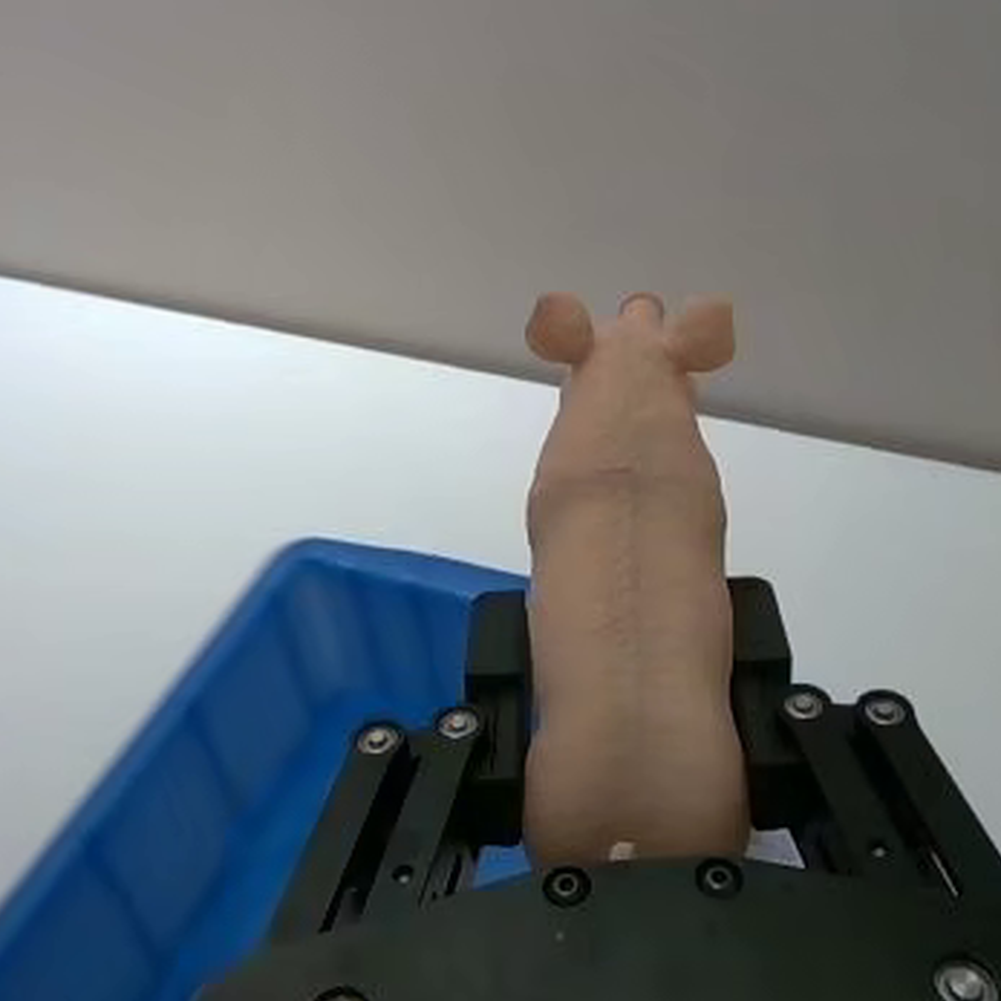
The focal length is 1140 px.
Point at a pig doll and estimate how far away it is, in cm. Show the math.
Pixel: (624, 543)
Edges: (532, 579), (725, 579)
Size in pixels = 725 - 532 = 193 px
True size: about 2.7 cm
Depth = focal length * true size / size in pixels = 1140 * 2.7 / 193 = 15.9 cm
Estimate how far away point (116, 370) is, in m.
0.599
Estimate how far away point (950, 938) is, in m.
0.103
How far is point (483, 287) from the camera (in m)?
0.568
